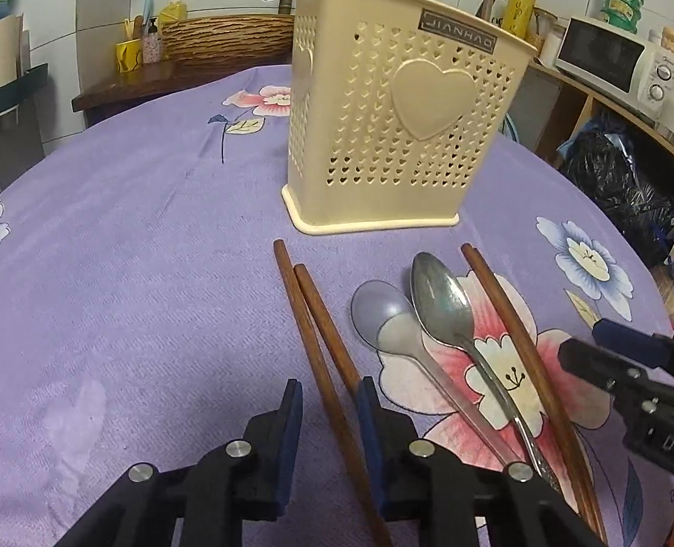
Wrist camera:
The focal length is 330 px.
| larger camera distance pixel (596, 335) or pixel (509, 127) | Pixel (509, 127). |
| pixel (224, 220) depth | 8 in. |
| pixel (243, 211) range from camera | 9 in. |
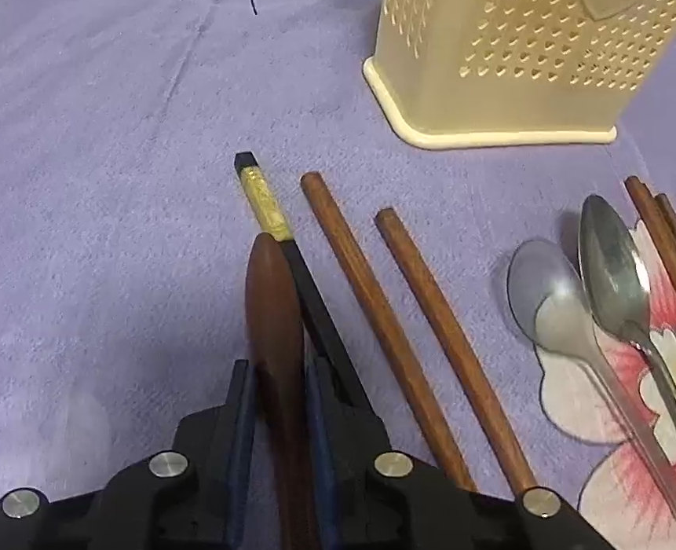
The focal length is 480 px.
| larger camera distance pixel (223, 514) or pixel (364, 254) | Pixel (364, 254). |
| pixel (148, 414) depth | 5 in. |
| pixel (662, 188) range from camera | 8 in. |
